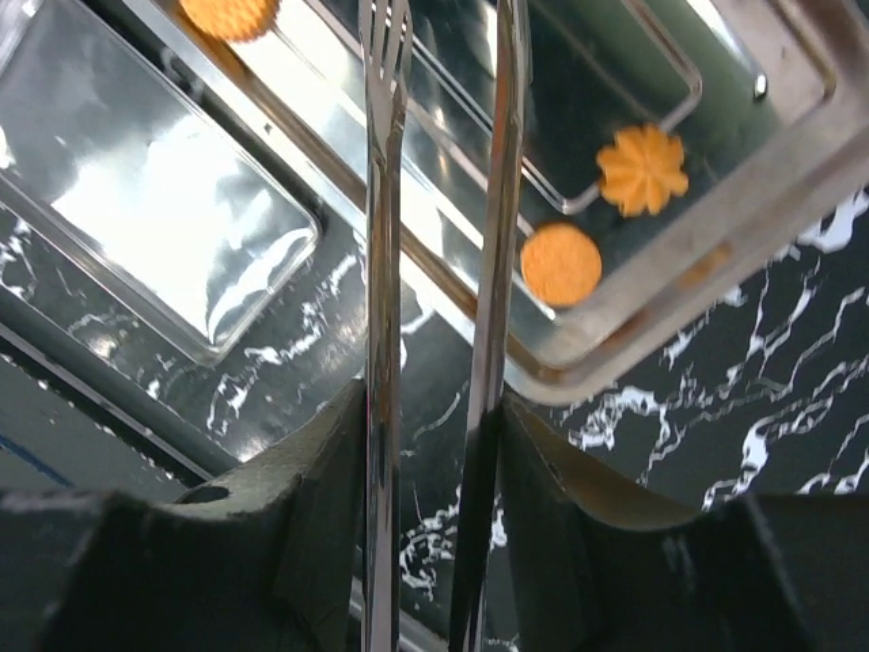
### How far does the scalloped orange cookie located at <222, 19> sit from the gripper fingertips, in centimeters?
approximately 22.5 centimeters

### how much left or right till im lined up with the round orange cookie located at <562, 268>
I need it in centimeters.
right 6.8 centimeters

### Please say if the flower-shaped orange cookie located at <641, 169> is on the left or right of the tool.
right

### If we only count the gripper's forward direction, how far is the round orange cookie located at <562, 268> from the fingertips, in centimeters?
approximately 12.8 centimeters

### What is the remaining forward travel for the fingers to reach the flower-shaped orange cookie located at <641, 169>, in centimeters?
approximately 14.8 centimeters

